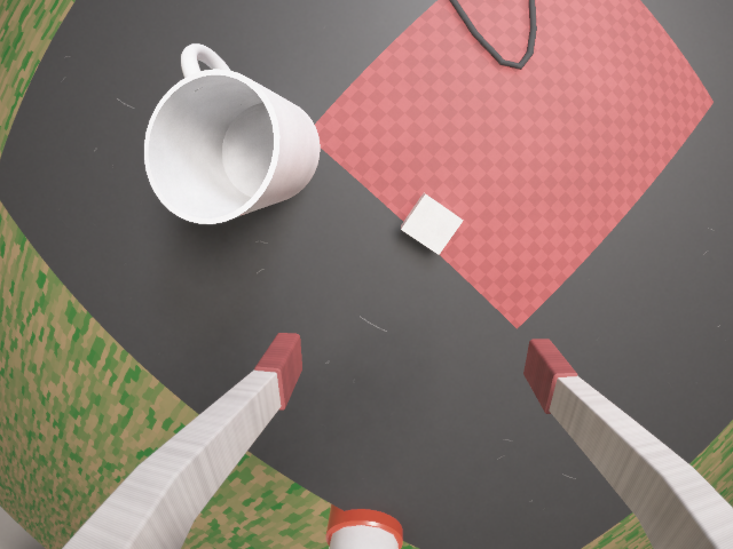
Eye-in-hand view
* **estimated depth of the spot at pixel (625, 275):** 11.0 inches
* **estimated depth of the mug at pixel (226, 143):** 10.6 inches
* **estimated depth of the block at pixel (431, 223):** 10.4 inches
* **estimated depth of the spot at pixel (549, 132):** 10.0 inches
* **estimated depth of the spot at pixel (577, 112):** 9.7 inches
